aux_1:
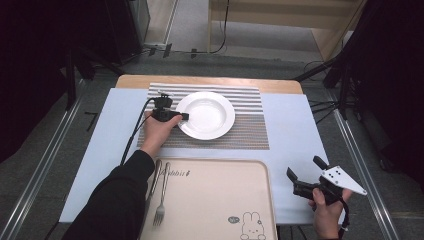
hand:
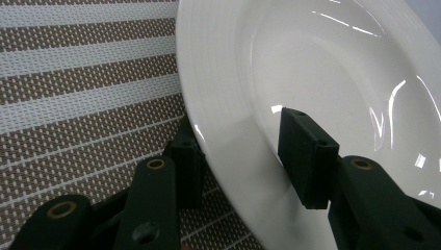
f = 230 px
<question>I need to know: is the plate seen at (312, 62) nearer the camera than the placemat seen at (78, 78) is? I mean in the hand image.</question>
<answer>No.</answer>
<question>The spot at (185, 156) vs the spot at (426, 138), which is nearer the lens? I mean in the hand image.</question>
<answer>The spot at (185, 156).</answer>
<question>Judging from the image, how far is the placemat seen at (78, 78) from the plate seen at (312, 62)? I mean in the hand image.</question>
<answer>5.3 inches.</answer>
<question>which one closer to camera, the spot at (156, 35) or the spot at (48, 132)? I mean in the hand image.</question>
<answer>The spot at (48, 132).</answer>
